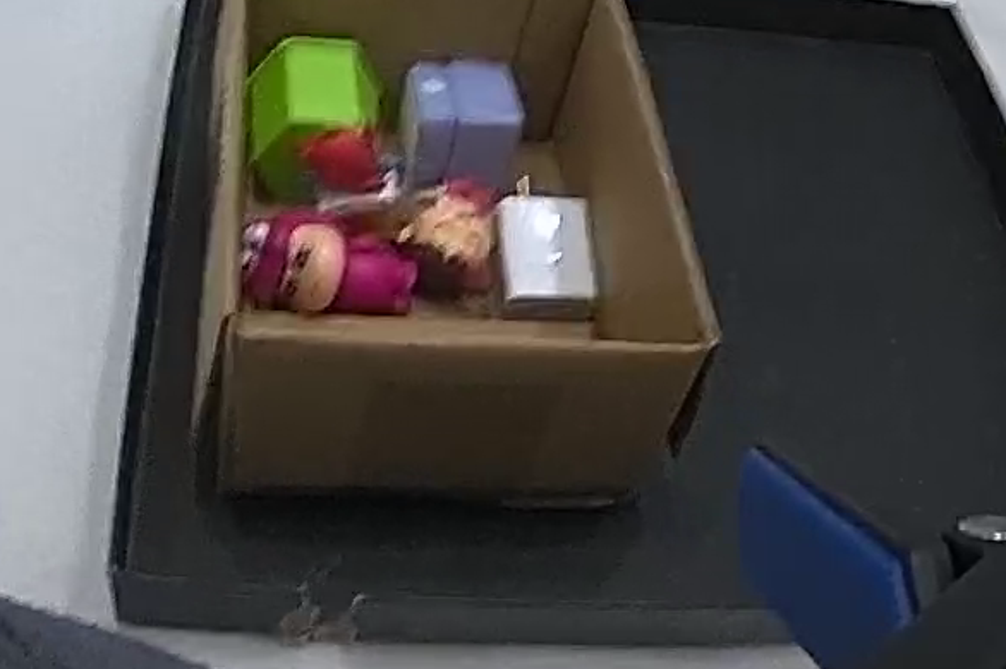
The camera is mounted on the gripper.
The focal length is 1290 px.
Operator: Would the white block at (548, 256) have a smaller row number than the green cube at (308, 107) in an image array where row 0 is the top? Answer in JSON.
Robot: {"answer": "no"}
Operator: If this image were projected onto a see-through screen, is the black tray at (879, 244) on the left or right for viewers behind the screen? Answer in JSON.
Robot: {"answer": "left"}
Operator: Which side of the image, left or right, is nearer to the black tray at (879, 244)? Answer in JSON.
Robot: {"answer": "right"}
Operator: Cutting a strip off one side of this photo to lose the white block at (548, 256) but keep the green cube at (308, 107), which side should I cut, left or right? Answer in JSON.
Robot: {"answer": "right"}
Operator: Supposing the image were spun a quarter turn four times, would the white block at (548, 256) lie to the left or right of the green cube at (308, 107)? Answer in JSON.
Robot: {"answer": "right"}
